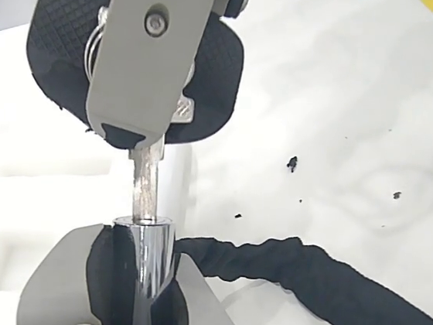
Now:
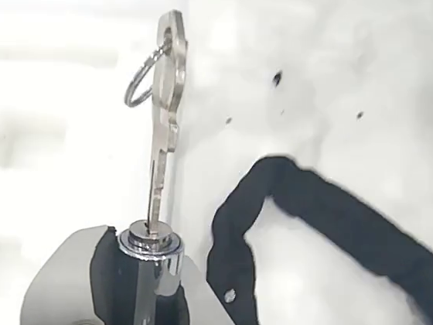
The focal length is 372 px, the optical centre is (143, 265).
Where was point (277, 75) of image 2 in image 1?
[292, 160]
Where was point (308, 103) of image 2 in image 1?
[331, 188]
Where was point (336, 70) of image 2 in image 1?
[362, 147]
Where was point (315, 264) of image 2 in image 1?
out of view
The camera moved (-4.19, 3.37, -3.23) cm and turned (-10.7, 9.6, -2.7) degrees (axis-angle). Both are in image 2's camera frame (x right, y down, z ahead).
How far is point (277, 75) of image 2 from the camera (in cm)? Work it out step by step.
Same point in image 1: (292, 160)
Lens distortion: small
Corrected for the turn = (292, 160) rotated by (10.7, -9.6, 2.7) degrees = (238, 94)
Shift in x = 238 - 277 = -39 px
Pixels from centre = 238 - 143 = 95 px
Depth = (focal length * move right - pixels from centre * move ahead) / shift = (372 * (-4.19) - 95 * (-3.23)) / (-39) = (-1558.68 - (-306.85)) / (-39) = -1251.83 / (-39) = 32.1 cm
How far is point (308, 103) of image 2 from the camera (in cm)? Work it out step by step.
Same point in image 1: (331, 188)
Lens distortion: small
Corrected for the turn = (331, 188) rotated by (10.7, -9.6, 2.7) degrees = (271, 127)
Shift in x = 271 - 308 = -37 px
Pixels from centre = 271 - 143 = 128 px
Depth = (focal length * move right - pixels from centre * move ahead) / shift = (372 * (-4.19) - 128 * (-3.23)) / (-37) = (-1558.68 - (-413.44)) / (-37) = -1145.24 / (-37) = 31.0 cm
